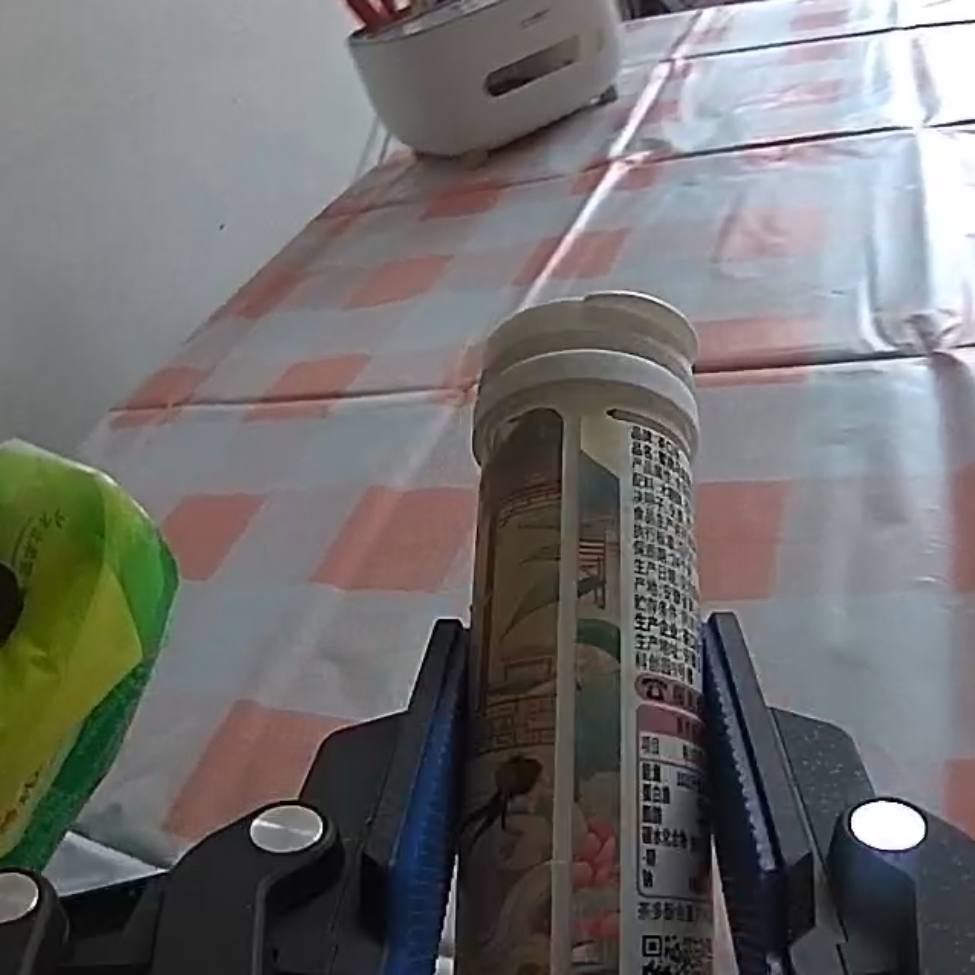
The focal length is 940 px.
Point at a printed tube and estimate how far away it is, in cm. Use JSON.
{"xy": [586, 723], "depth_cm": 10.0}
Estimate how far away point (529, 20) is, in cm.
65.5
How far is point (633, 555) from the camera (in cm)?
11.4
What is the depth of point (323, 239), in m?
0.668
